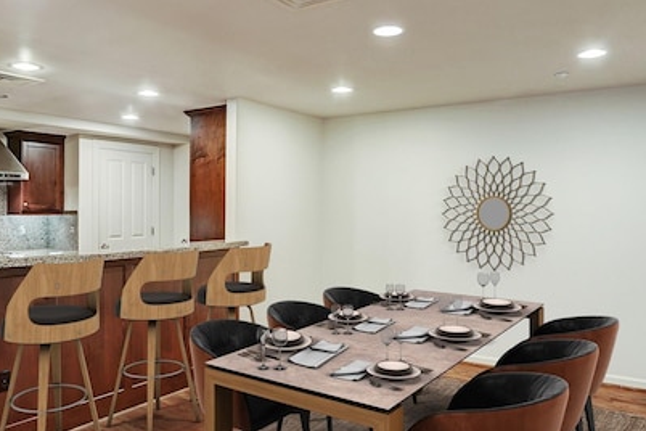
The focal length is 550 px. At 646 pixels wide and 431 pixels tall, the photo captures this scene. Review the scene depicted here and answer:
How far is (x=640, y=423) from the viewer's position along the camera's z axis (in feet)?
12.4

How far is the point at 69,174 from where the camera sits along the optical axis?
6.32m

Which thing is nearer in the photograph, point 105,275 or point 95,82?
point 105,275

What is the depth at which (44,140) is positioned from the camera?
6.14 m

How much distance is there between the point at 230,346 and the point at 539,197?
3.29 m

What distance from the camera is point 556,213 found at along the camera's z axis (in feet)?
16.1

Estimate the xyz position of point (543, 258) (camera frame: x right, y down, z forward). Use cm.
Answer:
(192, 38, 496)

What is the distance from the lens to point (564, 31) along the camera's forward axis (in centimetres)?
315

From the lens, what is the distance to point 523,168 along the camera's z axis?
504 centimetres

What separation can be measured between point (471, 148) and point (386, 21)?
2.60 meters

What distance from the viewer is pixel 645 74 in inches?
165

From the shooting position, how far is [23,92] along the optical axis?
446 cm

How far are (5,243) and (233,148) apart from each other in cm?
319

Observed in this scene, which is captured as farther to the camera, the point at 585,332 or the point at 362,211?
the point at 362,211

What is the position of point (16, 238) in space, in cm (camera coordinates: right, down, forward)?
(-356, 27, 616)

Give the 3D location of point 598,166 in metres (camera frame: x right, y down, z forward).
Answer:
(2.26, -0.40, 4.71)

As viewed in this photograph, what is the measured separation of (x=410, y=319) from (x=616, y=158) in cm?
253

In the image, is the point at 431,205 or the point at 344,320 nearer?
the point at 344,320

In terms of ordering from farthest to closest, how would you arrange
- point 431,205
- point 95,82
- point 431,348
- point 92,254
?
1. point 431,205
2. point 95,82
3. point 92,254
4. point 431,348

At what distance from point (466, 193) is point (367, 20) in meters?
2.78

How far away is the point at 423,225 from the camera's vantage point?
5509 mm

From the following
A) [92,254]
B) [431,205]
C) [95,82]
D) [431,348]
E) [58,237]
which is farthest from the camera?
[58,237]

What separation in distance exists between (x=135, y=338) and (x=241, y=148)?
1.92 metres
